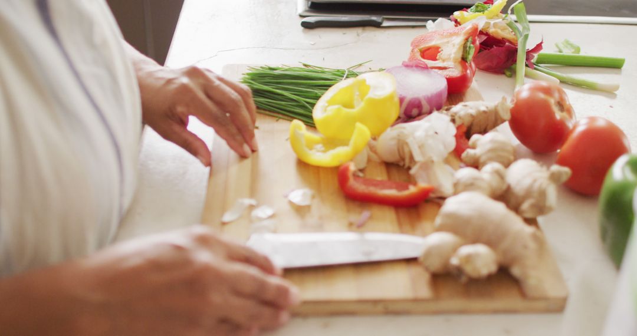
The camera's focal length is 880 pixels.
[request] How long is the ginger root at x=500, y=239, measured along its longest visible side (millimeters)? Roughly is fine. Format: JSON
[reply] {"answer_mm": 119}
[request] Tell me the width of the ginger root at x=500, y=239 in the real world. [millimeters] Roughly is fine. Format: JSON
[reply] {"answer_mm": 66}
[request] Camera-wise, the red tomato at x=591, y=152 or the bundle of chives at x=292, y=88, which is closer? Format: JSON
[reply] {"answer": "red tomato"}
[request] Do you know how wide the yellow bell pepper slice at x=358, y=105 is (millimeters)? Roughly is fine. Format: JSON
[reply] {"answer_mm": 65}
